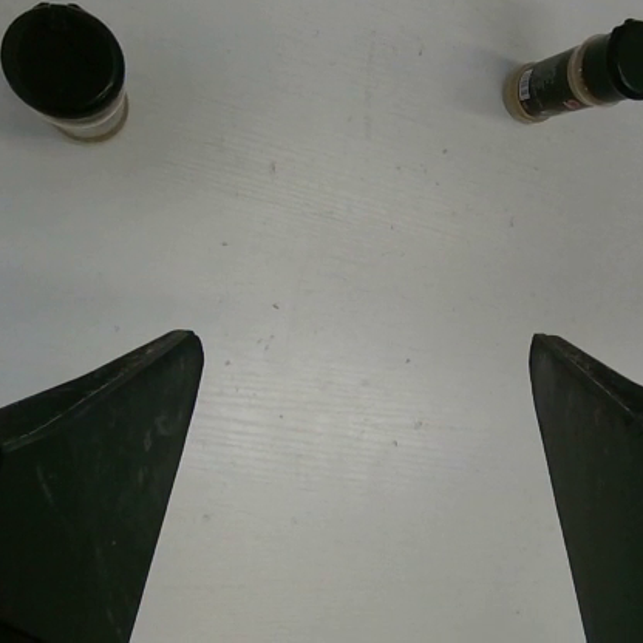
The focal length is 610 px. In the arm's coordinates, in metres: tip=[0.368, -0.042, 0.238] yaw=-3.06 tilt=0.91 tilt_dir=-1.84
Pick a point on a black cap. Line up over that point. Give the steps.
Black cap: at (61, 54)
Spot straight below the gripper: (225, 291)
Error right in the picture ≈ -0.075 m
Error up in the picture ≈ 0.093 m
Picture right, in the arm's axes = (cos(yaw), sin(yaw)) = (cos(-3.06), sin(-3.06)) = (-0.997, -0.082)
Picture up, in the arm's axes = (-sin(yaw), cos(yaw)) = (0.082, -0.997)
Move = error right × picture right + error up × picture up = -0.075 × (-0.997, -0.082) + 0.093 × (0.082, -0.997) = (0.082, -0.087) m
New position = tip + move = (0.368, -0.042) + (0.082, -0.087) = (0.450, -0.129) m
Length of the move = √(0.082² + (-0.087)²) = 0.120 m
Lined up before moving (within 0.02 m)? 0.120 ≥ 0.02, so no
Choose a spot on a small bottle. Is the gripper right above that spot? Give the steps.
Small bottle: at (623, 64)
Spot straight below the gripper: (225, 291)
Error right in the picture ≈ 0.184 m
Error up in the picture ≈ 0.119 m
Picture right, in the arm's axes = (cos(yaw), sin(yaw)) = (cos(-3.06), sin(-3.06)) = (-0.997, -0.082)
Picture up, in the arm's axes = (-sin(yaw), cos(yaw)) = (0.082, -0.997)
Move = error right × picture right + error up × picture up = 0.184 × (-0.997, -0.082) + 0.119 × (0.082, -0.997) = (-0.174, -0.134) m
New position = tip + move = (0.368, -0.042) + (-0.174, -0.134) = (0.194, -0.176) m
Length of the move = √((-0.174)² + (-0.134)²) = 0.220 m
Lined up (within 0.02 m)? 0.220 ≥ 0.02, so no
